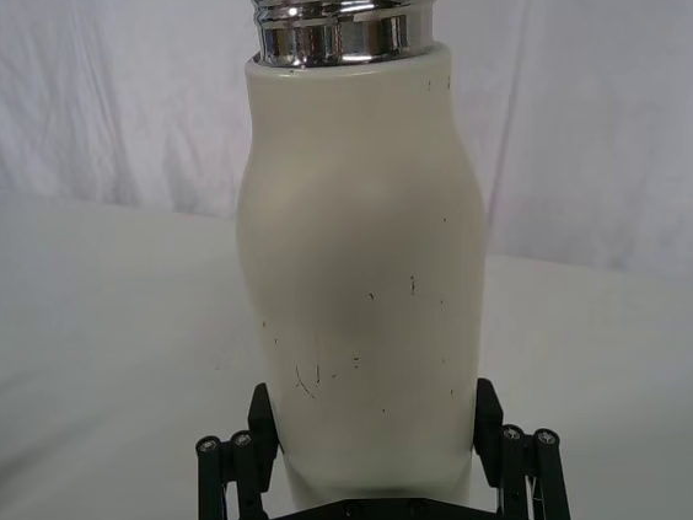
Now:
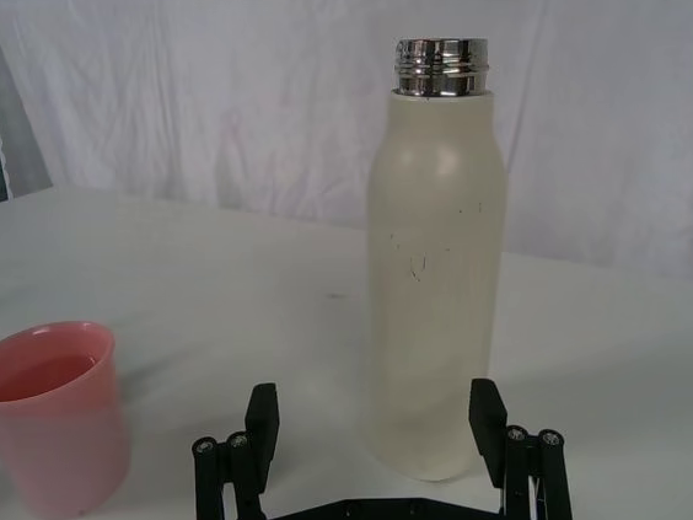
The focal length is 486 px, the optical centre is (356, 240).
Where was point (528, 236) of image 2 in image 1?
[532, 233]
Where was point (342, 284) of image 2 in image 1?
hidden
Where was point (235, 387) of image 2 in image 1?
[134, 485]
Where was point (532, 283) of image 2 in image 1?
[539, 298]
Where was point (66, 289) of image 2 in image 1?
out of view
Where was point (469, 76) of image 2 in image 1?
[396, 16]
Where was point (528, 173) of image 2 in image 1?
[530, 157]
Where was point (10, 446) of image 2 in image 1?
out of view
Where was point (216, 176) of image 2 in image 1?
[167, 174]
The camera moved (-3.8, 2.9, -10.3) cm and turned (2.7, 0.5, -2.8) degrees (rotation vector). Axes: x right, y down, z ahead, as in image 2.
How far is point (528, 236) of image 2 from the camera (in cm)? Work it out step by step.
Same point in image 1: (532, 233)
Lens distortion: small
Without the rotation = (532, 233) rotated by (-2.7, -0.5, 2.8) degrees = (527, 264)
Parallax in y = 264 - 236 = 28 px
Pixels from centre = 264 - 240 = 24 px
Depth = (focal length × move down - pixels from centre × move ahead) / parallax = (486 × 2.9 - 24 × (-10.3)) / 28 = (1409.4 - (-247.2)) / 28 = 1656.6 / 28 = 59.2 cm
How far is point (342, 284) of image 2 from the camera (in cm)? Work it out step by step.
Same point in image 1: hidden, so can't triangulate
Depth ≈ 49.5 cm
